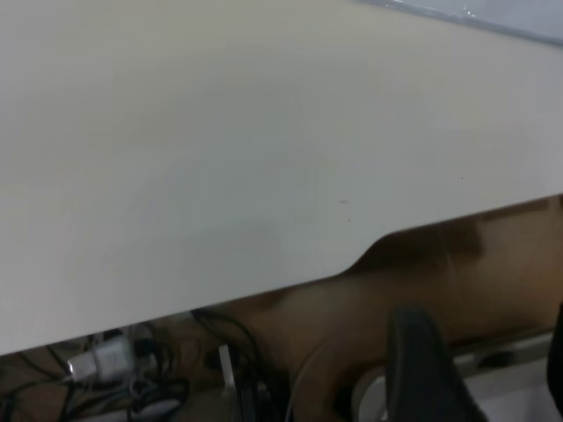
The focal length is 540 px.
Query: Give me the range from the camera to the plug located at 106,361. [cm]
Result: About 115.0 cm
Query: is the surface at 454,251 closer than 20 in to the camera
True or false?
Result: False
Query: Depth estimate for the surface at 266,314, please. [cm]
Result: About 122.5 cm
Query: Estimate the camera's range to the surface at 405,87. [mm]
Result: About 488 mm
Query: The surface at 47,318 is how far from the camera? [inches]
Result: About 18.1 in
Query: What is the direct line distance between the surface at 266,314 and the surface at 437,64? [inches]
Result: About 33.0 in
